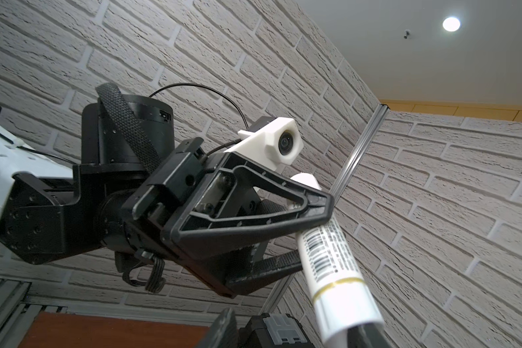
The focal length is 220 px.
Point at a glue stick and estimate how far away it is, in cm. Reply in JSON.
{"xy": [328, 243], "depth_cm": 10.6}
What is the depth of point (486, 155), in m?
0.58
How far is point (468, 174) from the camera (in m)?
0.60
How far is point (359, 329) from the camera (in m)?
0.07
